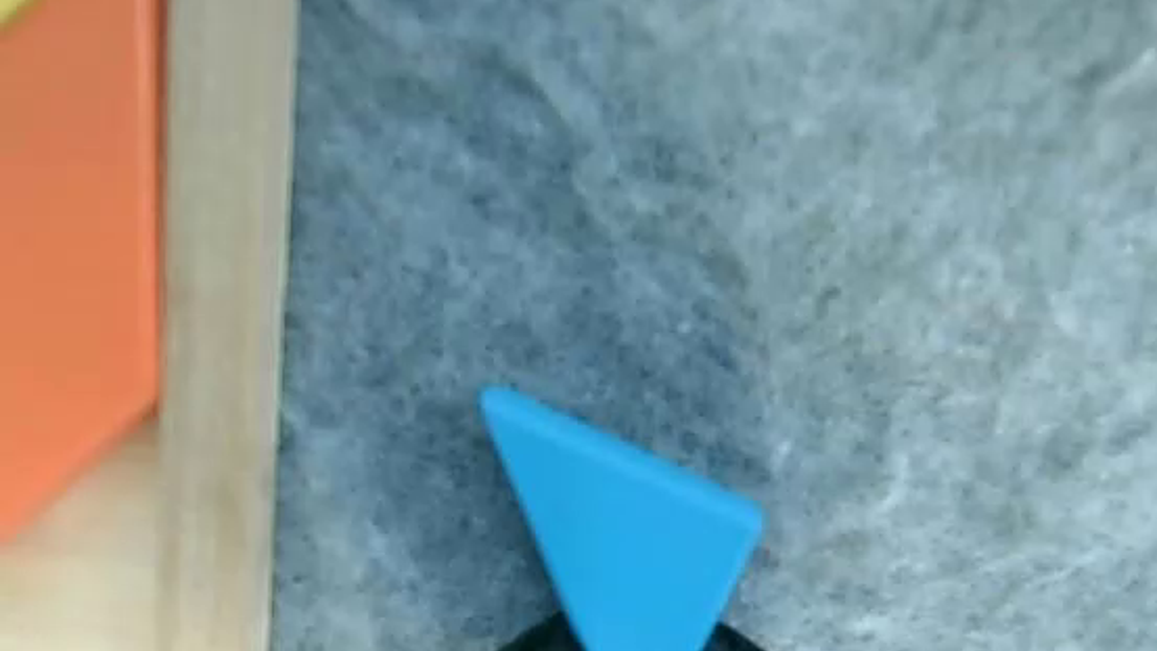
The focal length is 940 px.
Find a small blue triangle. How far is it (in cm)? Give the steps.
Position in the image: (643, 545)
Endpoints: (555, 583), (750, 501)
Size in the image = sqrt((750 - 555)**2 + (583 - 501)**2) = 212 px
Actual size ~ 2.4 cm
Distance = focal length * actual size / size in the image = 940 * 2.4 / 212 = 10.6 cm
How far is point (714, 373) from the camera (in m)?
0.11
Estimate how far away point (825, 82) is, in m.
0.11
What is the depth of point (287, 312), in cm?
10.9
